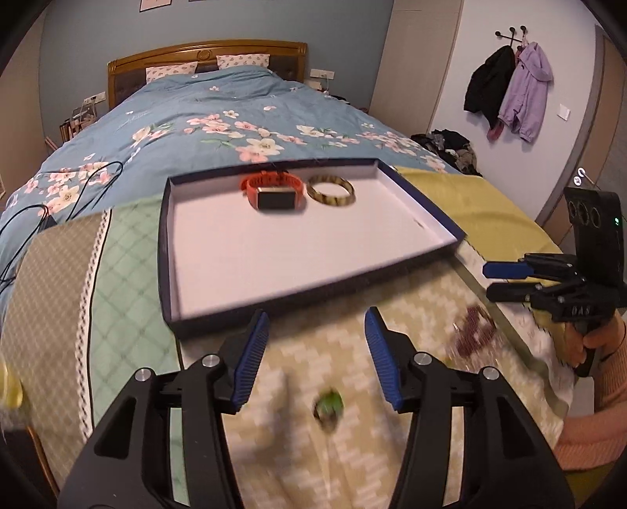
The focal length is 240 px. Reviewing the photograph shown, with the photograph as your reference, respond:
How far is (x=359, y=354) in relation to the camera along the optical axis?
6.30 inches

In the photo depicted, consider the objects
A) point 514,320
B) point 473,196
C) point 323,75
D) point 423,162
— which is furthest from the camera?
point 323,75

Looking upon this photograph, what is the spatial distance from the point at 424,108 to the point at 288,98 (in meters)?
1.31

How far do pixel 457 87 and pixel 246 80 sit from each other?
163.0 cm

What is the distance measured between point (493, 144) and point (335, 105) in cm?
115.9

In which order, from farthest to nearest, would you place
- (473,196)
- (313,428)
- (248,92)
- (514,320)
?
(248,92), (473,196), (514,320), (313,428)

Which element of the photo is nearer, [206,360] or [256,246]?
[206,360]

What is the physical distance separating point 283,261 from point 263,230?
0.04 meters

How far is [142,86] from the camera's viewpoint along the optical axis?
3.985ft

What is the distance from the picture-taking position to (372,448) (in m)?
0.11

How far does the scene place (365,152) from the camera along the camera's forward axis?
677mm

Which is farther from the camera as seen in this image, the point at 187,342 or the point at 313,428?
the point at 187,342

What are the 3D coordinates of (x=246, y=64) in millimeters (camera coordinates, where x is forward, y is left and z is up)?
(1413, 549, 1480)

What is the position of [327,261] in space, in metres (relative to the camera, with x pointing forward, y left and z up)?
(0.220, -0.010, -0.008)

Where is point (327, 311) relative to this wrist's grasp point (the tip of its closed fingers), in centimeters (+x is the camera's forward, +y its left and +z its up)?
(5.2, -0.9, -1.1)

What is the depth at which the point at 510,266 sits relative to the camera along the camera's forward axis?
0.19 meters

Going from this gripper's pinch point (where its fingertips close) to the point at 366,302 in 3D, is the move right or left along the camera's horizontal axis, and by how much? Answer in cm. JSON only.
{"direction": "right", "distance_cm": 4.2}

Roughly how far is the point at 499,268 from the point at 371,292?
143mm

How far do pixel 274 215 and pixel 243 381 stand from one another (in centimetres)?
20.0

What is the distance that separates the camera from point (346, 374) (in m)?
0.15

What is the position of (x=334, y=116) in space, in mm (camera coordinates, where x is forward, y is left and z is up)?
(1002, -84, 635)

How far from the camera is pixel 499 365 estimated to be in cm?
15.8

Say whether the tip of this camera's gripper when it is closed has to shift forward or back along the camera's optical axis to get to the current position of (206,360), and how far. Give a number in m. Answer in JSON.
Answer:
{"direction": "back", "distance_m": 0.057}

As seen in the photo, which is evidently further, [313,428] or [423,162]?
[423,162]

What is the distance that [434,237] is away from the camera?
0.28 m

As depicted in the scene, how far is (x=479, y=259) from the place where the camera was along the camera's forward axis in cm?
26.4

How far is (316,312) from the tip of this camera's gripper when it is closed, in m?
0.05
